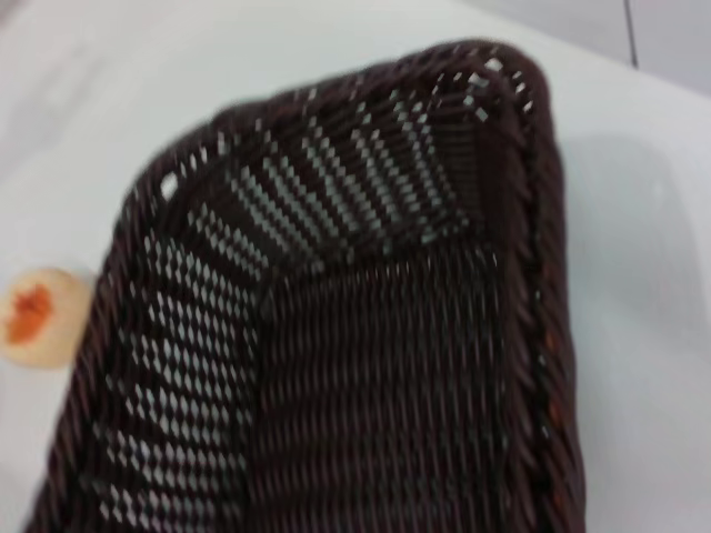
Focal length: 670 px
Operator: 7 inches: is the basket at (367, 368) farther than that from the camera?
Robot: yes
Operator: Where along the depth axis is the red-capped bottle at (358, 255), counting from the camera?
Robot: I can't tell, because I don't see any red-capped bottle.
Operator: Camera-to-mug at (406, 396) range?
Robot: I can't see the mug here.
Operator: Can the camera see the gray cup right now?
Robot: no
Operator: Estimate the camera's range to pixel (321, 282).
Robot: 13.2 inches
